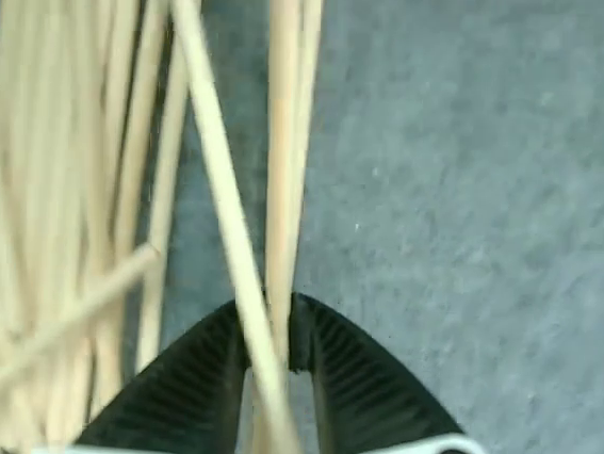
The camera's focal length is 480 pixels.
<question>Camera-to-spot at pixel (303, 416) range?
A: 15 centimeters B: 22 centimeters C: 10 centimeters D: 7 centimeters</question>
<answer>A: 15 centimeters</answer>
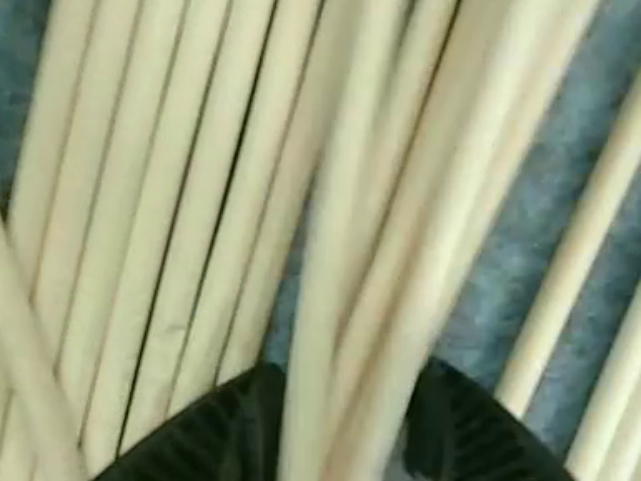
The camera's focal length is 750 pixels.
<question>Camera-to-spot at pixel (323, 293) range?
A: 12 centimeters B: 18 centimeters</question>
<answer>A: 12 centimeters</answer>
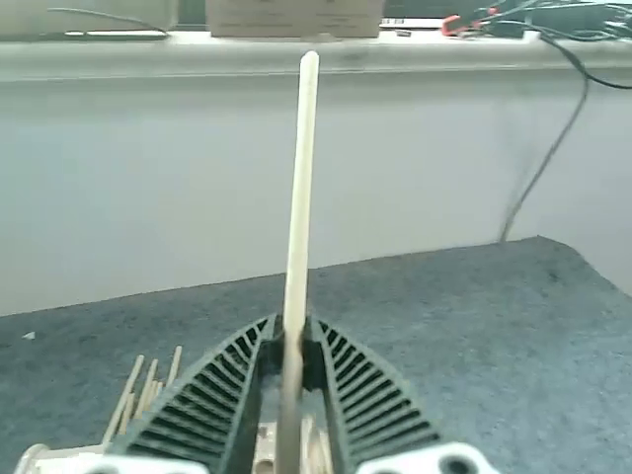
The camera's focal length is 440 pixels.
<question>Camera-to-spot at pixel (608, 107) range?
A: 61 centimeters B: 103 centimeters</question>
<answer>A: 61 centimeters</answer>
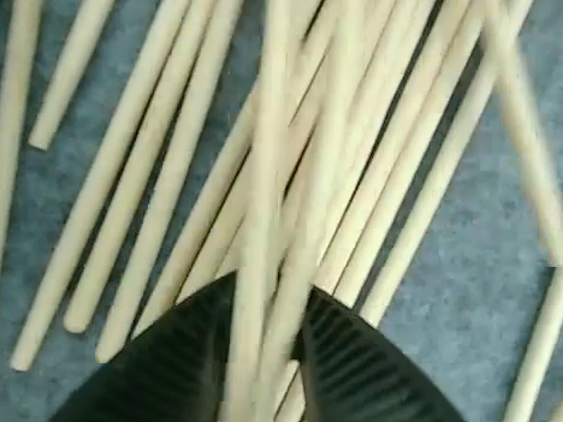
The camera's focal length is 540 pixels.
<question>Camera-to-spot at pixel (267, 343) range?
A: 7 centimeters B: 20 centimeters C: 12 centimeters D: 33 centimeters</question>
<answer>C: 12 centimeters</answer>
